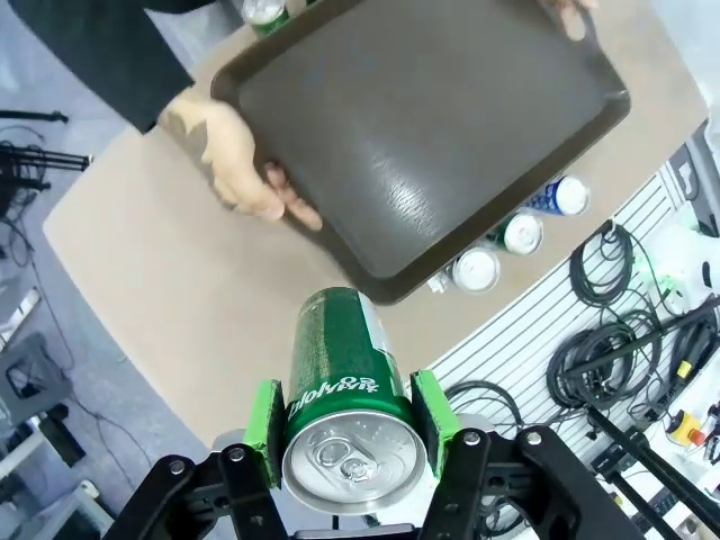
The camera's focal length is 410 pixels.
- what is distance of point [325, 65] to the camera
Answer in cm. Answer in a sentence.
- From where the picture was taken, point [325, 65] is about 39.2 cm away.
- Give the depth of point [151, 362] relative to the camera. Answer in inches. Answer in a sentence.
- The estimated depth of point [151, 362] from the camera is 24.1 in.
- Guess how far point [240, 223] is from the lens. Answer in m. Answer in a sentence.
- Point [240, 223] sits 0.579 m from the camera.
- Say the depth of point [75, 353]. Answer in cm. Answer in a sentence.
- The camera sees point [75, 353] at a depth of 149.5 cm.
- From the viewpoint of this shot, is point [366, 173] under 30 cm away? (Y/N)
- N
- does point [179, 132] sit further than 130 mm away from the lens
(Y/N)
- Y
